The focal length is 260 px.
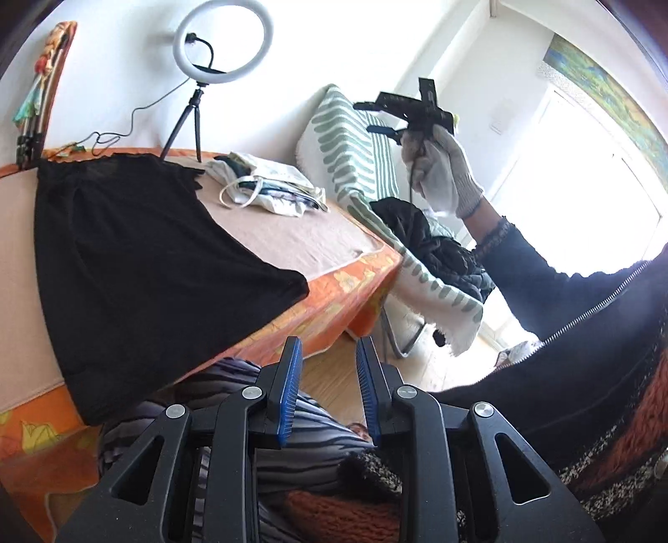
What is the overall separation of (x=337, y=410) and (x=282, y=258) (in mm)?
494

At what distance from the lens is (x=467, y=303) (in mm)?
725

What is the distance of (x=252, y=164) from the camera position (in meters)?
0.52

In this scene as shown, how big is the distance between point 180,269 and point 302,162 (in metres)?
0.82

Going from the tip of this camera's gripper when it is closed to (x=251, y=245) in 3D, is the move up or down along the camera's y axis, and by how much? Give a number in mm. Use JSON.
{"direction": "up", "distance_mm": 88}

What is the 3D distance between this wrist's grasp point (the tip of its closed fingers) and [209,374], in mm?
175

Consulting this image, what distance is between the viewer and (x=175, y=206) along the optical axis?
37.2 cm

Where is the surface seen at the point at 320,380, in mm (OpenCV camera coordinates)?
(-26, 312, 733)

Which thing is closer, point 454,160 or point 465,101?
point 454,160

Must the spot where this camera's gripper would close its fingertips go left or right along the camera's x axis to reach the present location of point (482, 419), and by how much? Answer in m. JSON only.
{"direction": "right", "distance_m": 0.047}

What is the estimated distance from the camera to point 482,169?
1.36 m

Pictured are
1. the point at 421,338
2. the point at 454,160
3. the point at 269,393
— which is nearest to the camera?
the point at 269,393

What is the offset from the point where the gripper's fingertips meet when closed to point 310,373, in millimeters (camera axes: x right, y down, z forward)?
(-57, 254, 605)

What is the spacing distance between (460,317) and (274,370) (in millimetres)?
788

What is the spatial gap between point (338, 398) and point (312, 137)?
0.95 metres

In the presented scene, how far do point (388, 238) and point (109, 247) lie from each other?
79.2 cm

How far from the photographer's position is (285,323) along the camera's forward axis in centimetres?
32.4

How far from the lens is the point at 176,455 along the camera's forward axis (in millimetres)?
47

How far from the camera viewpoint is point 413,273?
81.0 centimetres

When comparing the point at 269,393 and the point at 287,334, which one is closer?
the point at 269,393

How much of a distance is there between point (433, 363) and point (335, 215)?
0.84m

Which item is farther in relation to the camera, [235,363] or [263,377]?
[235,363]

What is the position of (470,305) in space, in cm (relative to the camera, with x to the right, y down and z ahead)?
(44.5, 9.0, 71.9)

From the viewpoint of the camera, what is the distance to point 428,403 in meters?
0.07

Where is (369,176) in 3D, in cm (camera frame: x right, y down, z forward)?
(18.6, -46.5, 111.1)

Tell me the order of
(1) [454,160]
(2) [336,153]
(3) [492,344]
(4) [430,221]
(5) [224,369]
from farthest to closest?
1. (3) [492,344]
2. (4) [430,221]
3. (2) [336,153]
4. (1) [454,160]
5. (5) [224,369]

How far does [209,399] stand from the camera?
0.660 ft
